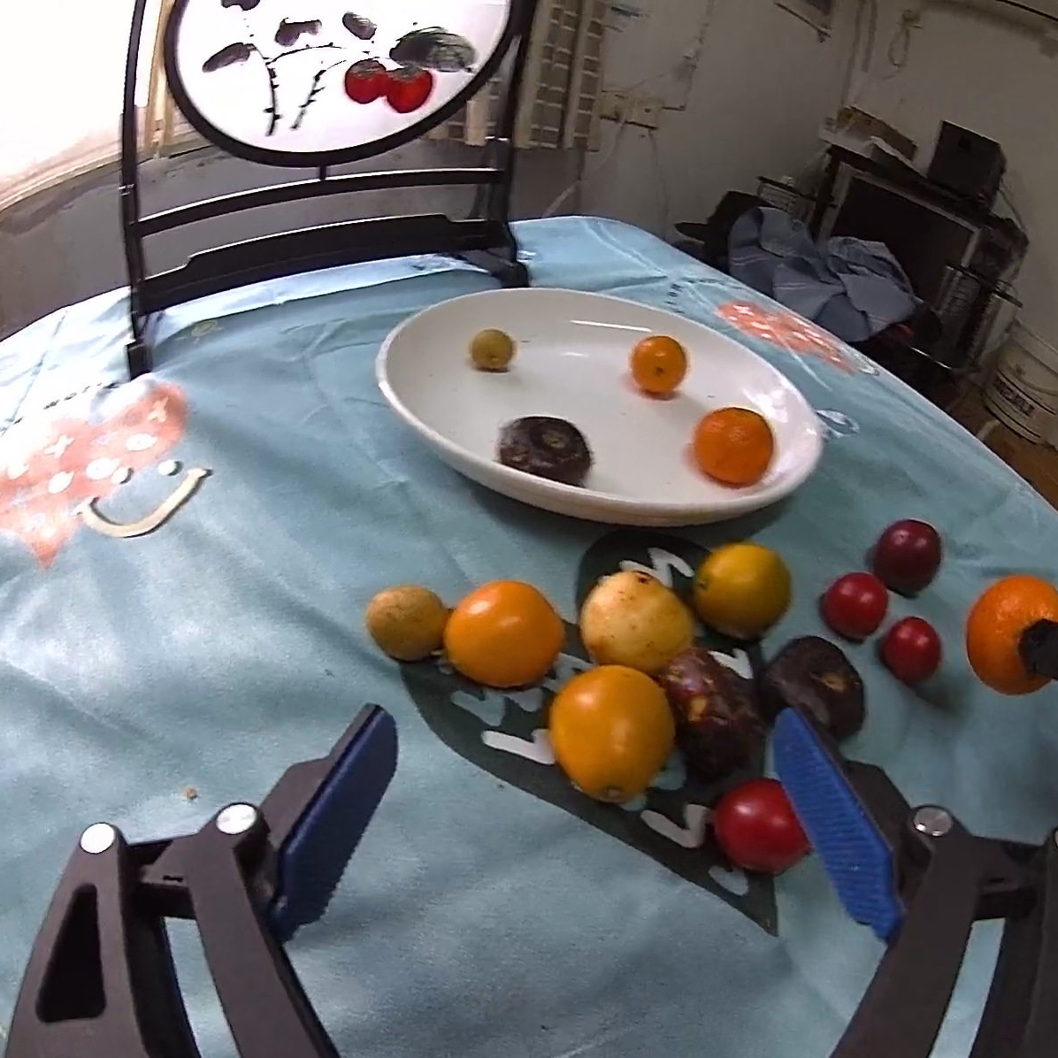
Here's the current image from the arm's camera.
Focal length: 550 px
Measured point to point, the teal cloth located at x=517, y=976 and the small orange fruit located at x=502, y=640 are 10.5 cm apart.
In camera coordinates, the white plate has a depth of 37.2 cm.
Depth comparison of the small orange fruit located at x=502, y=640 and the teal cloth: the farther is the small orange fruit.
